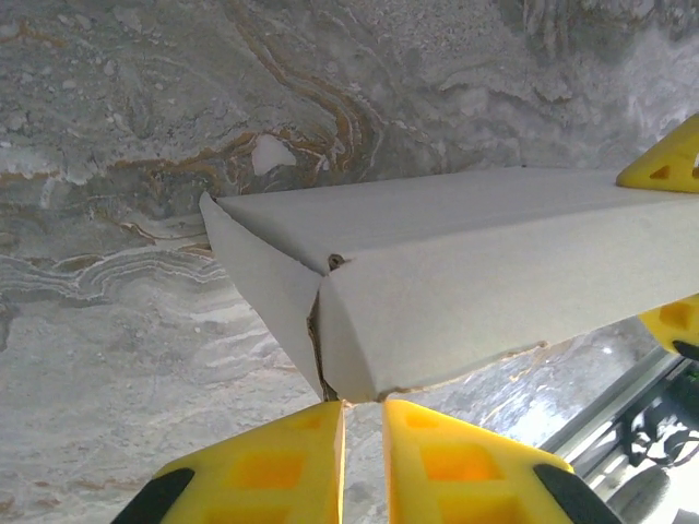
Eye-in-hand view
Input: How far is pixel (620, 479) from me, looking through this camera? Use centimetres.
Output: 43.9 centimetres.
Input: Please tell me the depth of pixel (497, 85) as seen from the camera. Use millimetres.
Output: 266 millimetres.
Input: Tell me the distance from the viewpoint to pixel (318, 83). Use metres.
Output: 0.209 metres.
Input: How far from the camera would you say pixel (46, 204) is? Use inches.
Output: 6.4 inches.
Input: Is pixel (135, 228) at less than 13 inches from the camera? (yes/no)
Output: Yes.
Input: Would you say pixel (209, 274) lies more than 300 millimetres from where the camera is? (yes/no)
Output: No.
